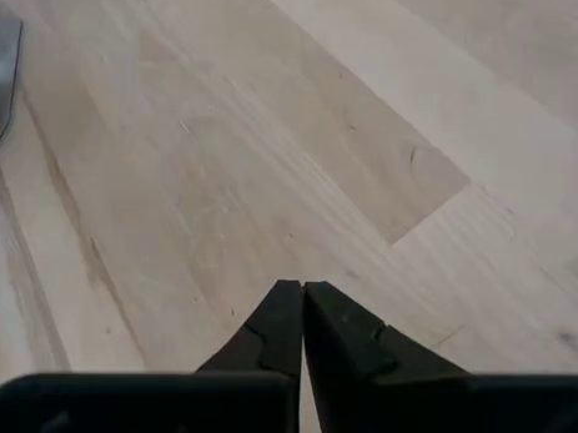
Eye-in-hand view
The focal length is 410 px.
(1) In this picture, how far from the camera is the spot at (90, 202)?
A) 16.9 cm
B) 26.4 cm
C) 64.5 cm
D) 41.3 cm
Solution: B
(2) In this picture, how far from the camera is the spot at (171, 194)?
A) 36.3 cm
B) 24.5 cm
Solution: B
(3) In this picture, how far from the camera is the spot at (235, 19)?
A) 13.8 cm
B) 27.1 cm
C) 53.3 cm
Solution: B
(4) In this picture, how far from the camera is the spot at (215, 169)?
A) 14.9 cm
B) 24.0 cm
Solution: B
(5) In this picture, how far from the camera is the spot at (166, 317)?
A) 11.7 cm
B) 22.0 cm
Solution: B
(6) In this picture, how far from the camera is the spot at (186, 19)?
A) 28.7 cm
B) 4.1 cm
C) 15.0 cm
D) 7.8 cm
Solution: A
